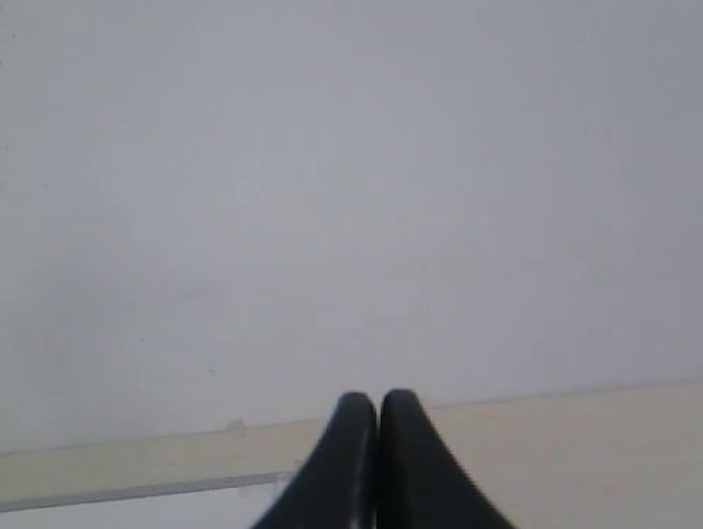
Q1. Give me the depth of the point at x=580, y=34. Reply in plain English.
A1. The estimated depth of the point at x=580, y=34 from the camera is 58.3 centimetres.

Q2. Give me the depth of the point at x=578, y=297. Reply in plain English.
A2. The estimated depth of the point at x=578, y=297 from the camera is 66.3 centimetres.

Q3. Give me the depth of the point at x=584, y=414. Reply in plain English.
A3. The estimated depth of the point at x=584, y=414 from the camera is 65.7 centimetres.

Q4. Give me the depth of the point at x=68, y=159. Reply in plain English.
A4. The estimated depth of the point at x=68, y=159 from the camera is 65.5 centimetres.

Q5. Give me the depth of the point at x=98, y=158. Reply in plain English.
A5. The estimated depth of the point at x=98, y=158 from the camera is 65.3 centimetres.

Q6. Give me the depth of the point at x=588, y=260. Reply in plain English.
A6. The estimated depth of the point at x=588, y=260 from the camera is 65.0 centimetres.

